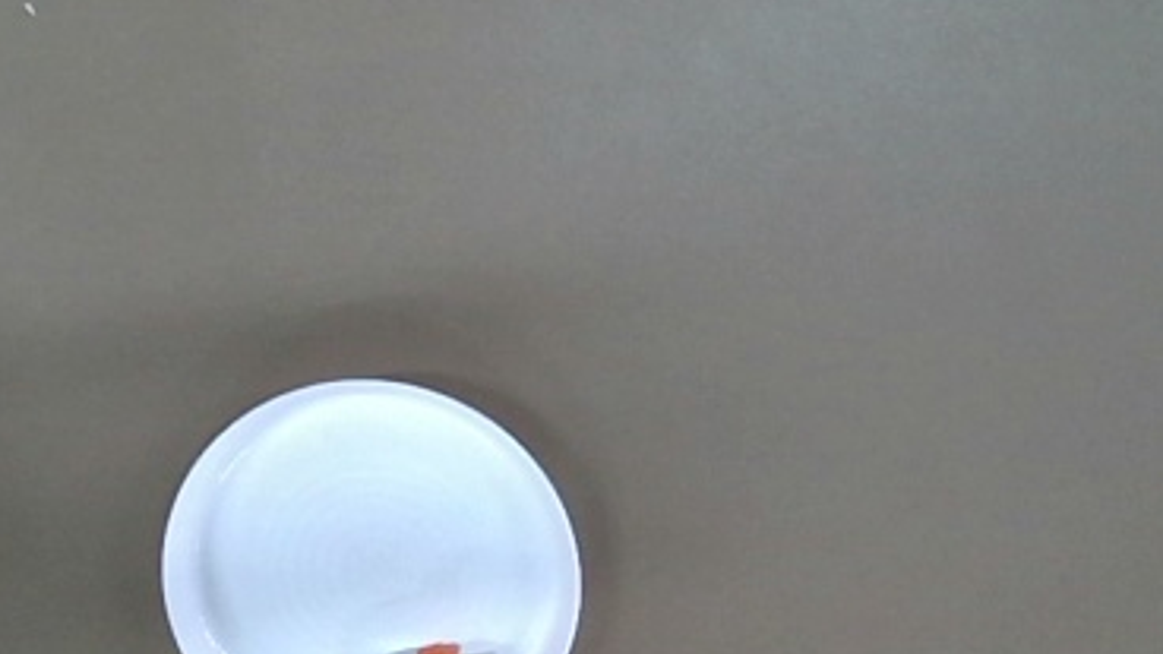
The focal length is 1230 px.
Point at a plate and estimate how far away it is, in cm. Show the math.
Location: (365, 522)
Edge pixels: (165, 578), (579, 578)
Size in the image = 579 - 165 = 414 px
Actual size ≈ 18.3 cm
Depth = focal length * actual size / size in the image = 1230 * 18.3 / 414 = 54.4 cm
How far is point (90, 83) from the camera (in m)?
0.501
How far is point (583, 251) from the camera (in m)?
0.514
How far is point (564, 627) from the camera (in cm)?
54.6
